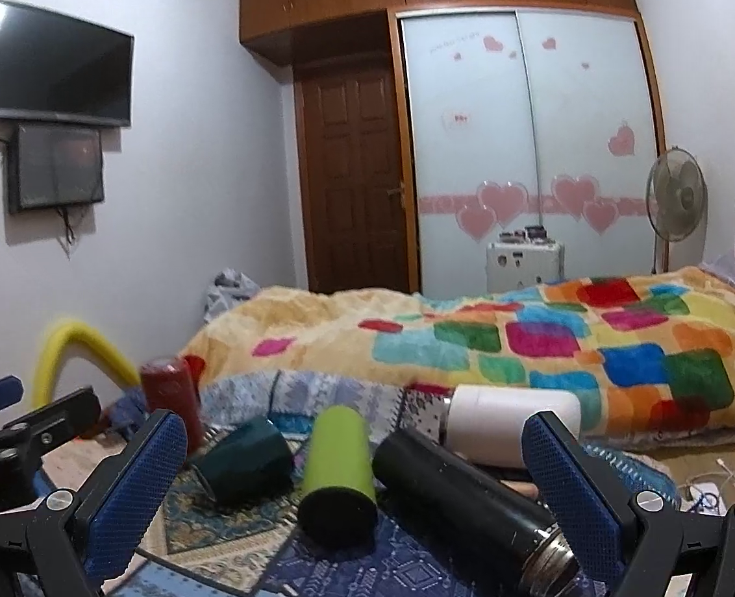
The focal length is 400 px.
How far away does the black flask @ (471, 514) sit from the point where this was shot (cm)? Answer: 24.9 centimetres
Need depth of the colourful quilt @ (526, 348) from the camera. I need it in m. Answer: 0.778 metres
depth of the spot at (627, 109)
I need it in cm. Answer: 173.4 centimetres
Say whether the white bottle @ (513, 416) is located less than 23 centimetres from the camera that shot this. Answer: Nope
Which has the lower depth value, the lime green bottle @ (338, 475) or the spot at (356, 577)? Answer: The spot at (356, 577)
